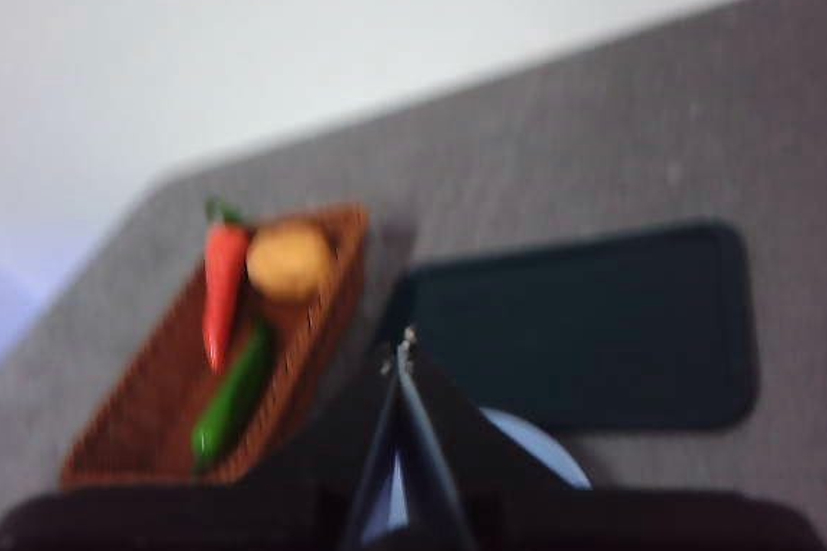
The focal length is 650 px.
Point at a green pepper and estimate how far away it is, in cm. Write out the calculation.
Pixel: (221, 423)
Edge pixels: (193, 471), (270, 338)
Apparent span = √((270 − 193)² + (471 − 338)²) = 154 px
Actual span ≈ 12.0 cm
Depth = focal length × actual span ÷ apparent span = 650 × 12.0 ÷ 154 = 50.6 cm
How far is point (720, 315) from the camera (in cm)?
39.9
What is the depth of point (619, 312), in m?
0.437
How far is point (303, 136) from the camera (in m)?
0.943
